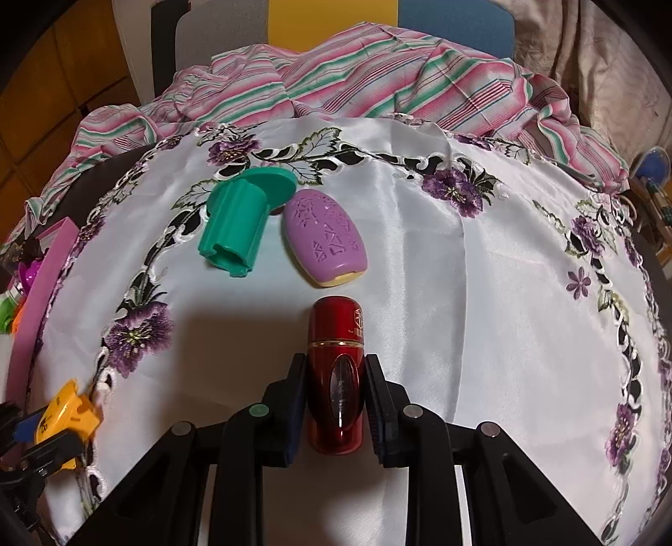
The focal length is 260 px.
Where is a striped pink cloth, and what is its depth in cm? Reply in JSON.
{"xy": [357, 80], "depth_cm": 36.7}
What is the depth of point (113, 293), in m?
0.154
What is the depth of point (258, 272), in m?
0.161
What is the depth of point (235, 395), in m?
0.123
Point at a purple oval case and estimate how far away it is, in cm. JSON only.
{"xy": [324, 237], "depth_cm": 14.7}
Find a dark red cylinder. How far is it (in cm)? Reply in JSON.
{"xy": [336, 378], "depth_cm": 10.2}
